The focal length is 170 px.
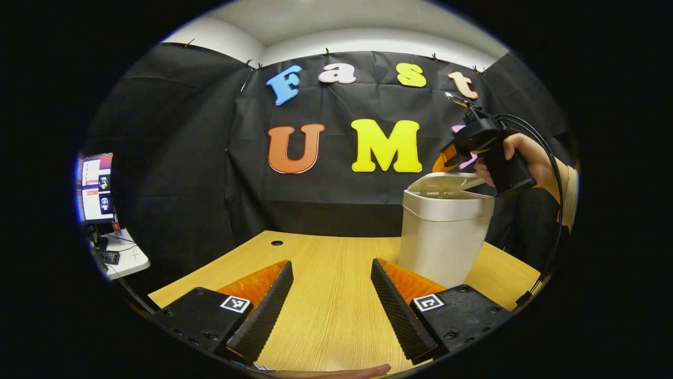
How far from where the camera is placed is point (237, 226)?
77.2 cm

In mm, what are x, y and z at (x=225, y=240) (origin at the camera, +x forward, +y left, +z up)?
(733, 582, -285)

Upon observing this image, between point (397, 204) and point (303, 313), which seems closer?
point (303, 313)

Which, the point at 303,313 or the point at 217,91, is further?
the point at 217,91

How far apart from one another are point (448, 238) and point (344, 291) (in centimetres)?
26.2

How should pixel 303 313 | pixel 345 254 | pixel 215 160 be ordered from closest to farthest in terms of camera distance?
1. pixel 303 313
2. pixel 345 254
3. pixel 215 160

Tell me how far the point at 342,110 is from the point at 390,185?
0.458 m

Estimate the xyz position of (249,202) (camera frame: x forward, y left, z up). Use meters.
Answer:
(0.764, 0.425, -0.051)

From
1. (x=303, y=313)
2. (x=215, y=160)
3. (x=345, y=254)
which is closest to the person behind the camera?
(x=303, y=313)

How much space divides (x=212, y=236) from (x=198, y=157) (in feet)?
1.445

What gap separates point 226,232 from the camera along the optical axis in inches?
29.18

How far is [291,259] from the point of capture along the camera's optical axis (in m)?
0.482

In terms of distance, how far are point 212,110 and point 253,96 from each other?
0.833ft

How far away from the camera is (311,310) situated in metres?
0.257

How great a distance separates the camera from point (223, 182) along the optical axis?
725 mm

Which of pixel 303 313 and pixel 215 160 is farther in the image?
pixel 215 160

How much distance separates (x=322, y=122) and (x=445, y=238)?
722mm

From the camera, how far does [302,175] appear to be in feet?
2.441

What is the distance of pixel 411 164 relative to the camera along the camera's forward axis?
0.691 meters

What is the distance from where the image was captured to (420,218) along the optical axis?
0.276 metres

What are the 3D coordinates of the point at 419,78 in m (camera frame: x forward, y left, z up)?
(0.649, -0.487, 0.753)

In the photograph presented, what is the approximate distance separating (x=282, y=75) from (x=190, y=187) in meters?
0.829

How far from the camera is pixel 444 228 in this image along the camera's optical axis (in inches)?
9.76
